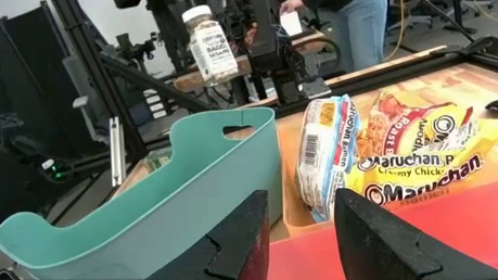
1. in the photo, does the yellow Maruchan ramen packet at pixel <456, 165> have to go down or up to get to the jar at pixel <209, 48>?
up
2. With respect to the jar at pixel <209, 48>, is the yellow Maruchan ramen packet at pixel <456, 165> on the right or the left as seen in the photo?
right
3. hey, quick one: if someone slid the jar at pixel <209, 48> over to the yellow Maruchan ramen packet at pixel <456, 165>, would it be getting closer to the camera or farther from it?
closer
